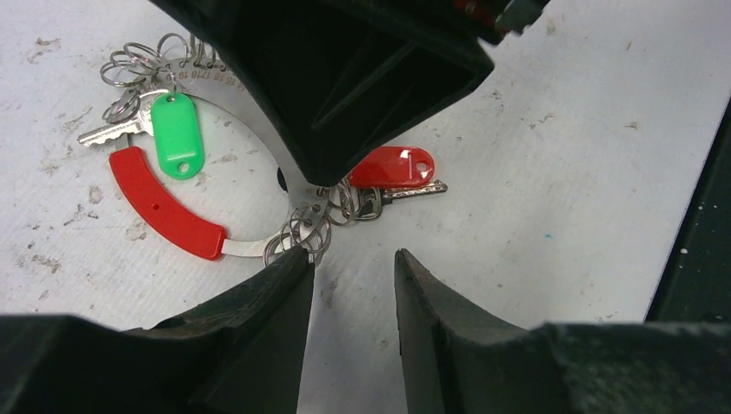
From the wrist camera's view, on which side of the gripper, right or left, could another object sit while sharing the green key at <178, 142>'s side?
left
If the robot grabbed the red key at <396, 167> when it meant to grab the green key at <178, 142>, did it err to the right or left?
right
